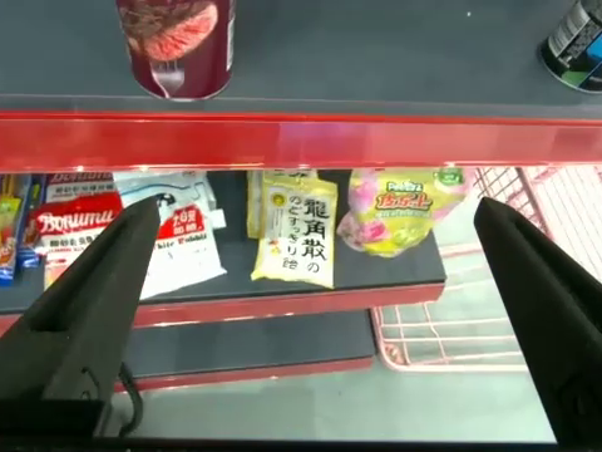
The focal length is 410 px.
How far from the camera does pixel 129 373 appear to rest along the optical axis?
3.043 ft

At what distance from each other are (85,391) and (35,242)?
640mm

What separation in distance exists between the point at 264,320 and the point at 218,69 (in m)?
0.84

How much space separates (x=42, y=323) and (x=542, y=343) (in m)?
0.10

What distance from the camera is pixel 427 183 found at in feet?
1.97

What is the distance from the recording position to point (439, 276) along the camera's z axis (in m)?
0.73

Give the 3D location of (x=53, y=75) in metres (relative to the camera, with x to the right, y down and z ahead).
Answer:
(-0.162, -0.098, 0.265)

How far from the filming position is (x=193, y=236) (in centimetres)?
63.7

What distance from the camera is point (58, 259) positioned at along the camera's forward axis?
1.950 feet

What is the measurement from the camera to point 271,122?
0.915ft

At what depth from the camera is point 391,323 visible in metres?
1.11

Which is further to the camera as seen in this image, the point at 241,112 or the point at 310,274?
the point at 310,274

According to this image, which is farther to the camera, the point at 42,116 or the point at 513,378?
the point at 513,378

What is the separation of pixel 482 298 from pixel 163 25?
1.26 metres

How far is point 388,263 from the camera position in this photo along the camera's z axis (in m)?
0.72

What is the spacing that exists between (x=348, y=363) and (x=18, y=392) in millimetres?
1051

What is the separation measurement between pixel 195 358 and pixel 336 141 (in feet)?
2.67

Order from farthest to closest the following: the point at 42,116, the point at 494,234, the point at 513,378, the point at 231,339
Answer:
the point at 513,378 > the point at 231,339 > the point at 42,116 > the point at 494,234

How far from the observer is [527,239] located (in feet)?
0.34

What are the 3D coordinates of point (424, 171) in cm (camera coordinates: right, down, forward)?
(17.4, -7.7, 59.2)

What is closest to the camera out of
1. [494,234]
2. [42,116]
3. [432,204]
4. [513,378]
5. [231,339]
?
[494,234]

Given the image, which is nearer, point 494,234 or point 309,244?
point 494,234

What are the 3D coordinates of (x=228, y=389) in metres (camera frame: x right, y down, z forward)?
(-0.184, 0.418, 1.049)
